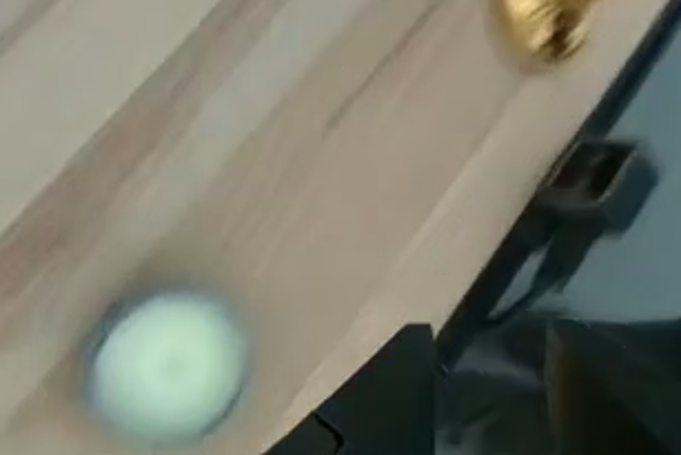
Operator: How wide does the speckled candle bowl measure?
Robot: 5.9 centimetres
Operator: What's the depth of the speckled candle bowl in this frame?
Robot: 27.1 centimetres
